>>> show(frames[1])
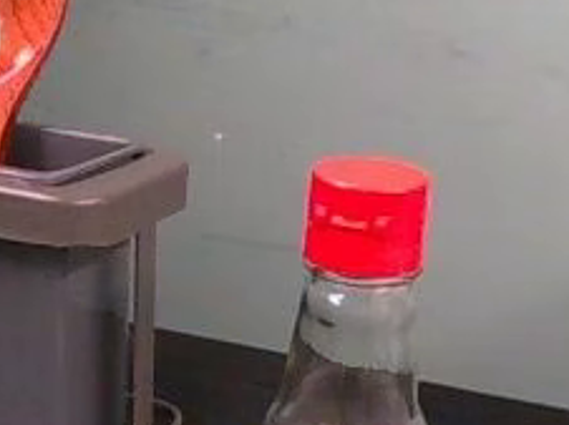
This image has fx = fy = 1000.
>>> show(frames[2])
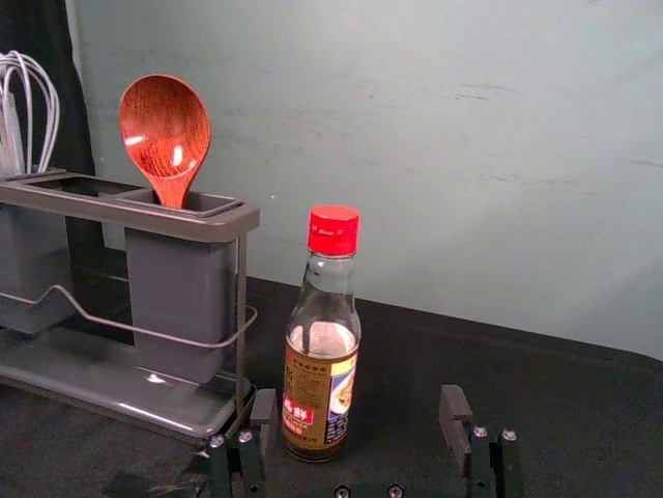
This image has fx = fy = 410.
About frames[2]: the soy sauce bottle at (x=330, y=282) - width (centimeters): 4.7
